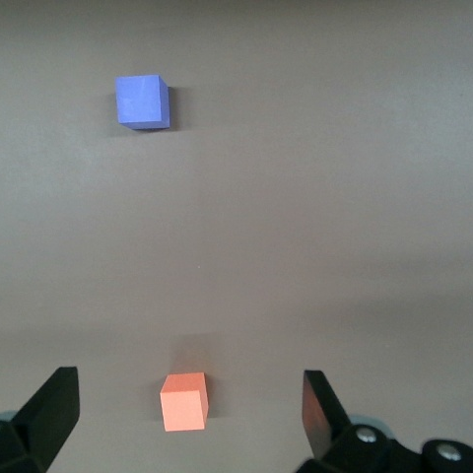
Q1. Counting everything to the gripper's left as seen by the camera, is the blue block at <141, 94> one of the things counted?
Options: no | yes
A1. yes

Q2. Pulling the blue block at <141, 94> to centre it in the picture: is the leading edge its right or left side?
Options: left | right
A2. right

